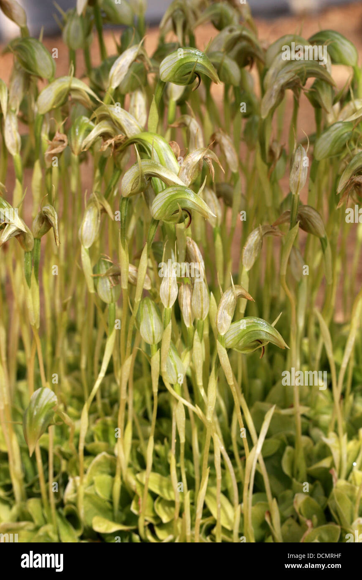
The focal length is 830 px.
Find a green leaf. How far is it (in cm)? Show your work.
Position in the image: (108, 525)
Edge pixels: (92, 523), (133, 529)
Span in the image = √((133 - 92)² + (529 - 523)²) = 41 px
Real span ≈ 1.5 cm
Distance = focal length · real span / span in the image = 830 · 1.5 / 41 = 30.4 cm
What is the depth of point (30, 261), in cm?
26.1
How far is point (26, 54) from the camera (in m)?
0.281
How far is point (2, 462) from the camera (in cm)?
33.2
